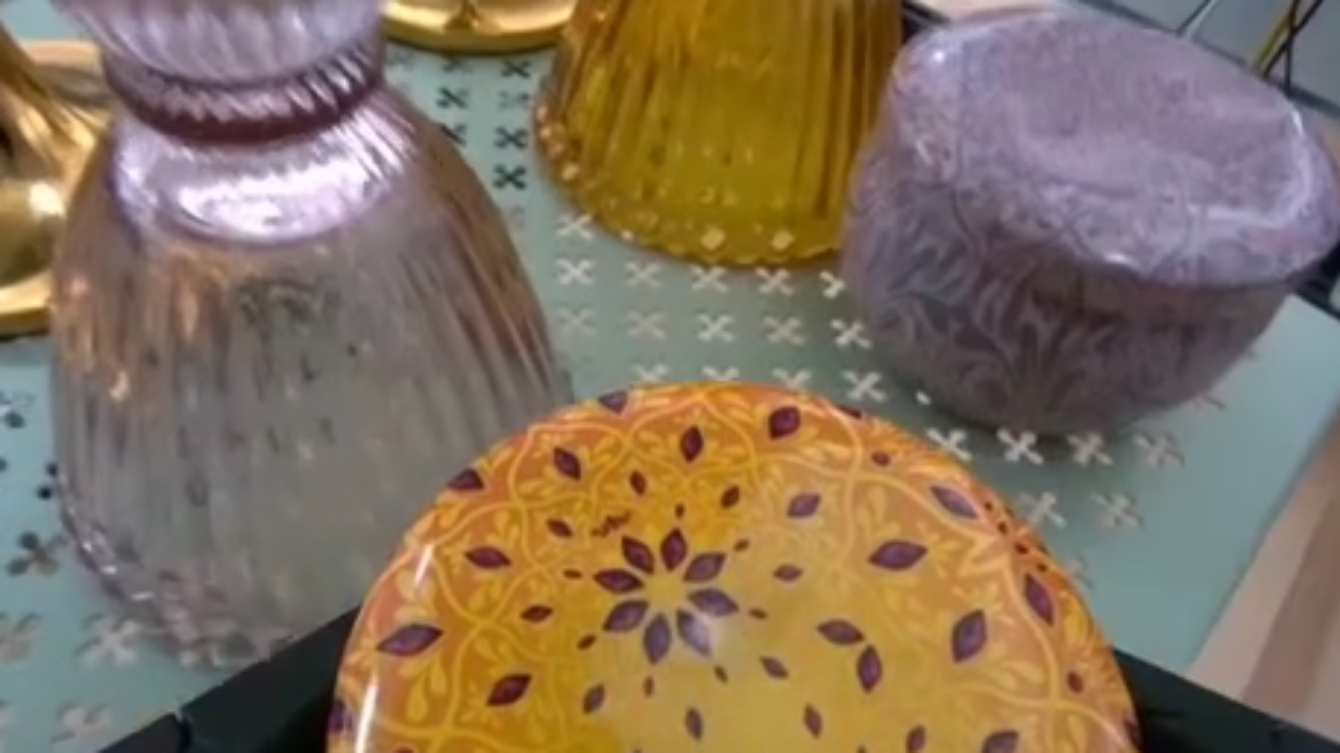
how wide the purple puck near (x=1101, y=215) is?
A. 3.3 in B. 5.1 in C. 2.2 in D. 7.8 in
C
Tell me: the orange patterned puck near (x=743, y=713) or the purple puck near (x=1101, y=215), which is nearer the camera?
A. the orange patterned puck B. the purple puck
A
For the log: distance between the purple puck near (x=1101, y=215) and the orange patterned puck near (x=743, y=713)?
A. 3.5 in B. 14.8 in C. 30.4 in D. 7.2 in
A
